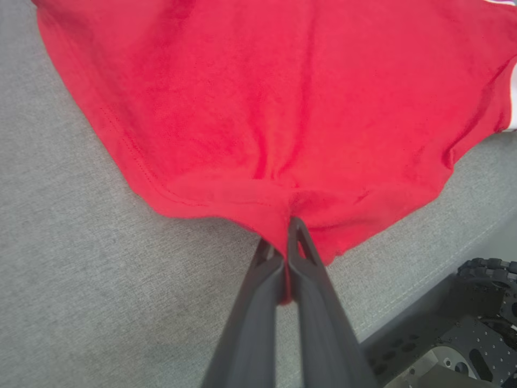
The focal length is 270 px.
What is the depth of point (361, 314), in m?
0.191
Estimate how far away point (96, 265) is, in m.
0.158
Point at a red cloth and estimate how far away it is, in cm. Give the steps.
Pixel: (278, 109)
Edge pixels: (96, 132), (495, 132)
Size in the image = 495 − 96 = 399 px
Physical size ≈ 30.6 cm
Depth = focal length × physical size / size in the image = 270 × 30.6 / 399 = 20.7 cm
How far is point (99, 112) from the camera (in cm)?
17.3
